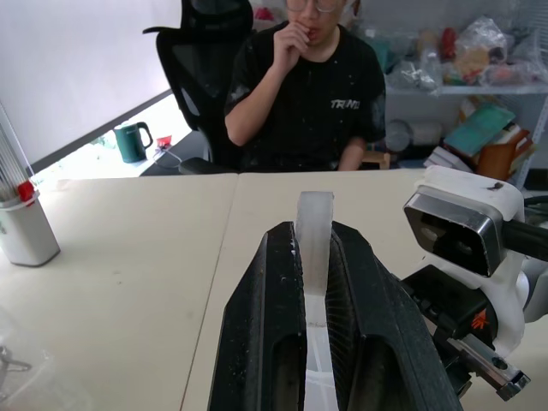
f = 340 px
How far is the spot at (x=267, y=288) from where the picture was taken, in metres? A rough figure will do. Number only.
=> 0.07
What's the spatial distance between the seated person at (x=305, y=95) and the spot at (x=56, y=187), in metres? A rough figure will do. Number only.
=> 0.62
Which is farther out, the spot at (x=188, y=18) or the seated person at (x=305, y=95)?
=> spot at (x=188, y=18)
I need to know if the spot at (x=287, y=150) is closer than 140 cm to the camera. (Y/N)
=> Y
